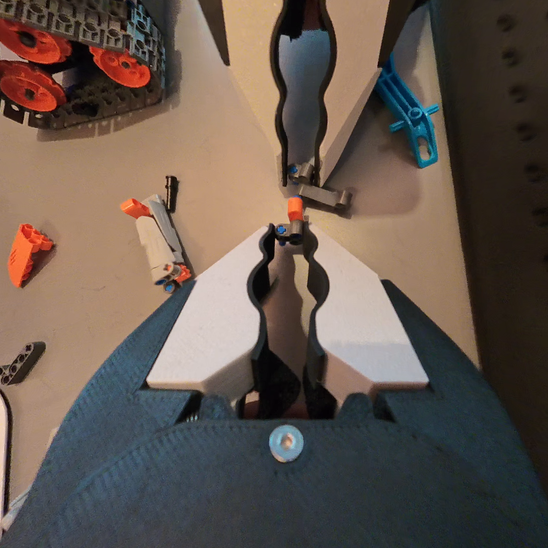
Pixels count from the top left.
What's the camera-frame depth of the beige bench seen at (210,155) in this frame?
I'd estimate 18.6 cm.
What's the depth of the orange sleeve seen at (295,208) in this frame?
I'd estimate 13.6 cm.
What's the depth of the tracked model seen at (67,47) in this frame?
I'd estimate 17.2 cm.
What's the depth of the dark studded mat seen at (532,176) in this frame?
I'd estimate 11.8 cm.
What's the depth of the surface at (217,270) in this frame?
I'd estimate 10.1 cm.
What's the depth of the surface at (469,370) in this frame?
I'd estimate 6.5 cm.
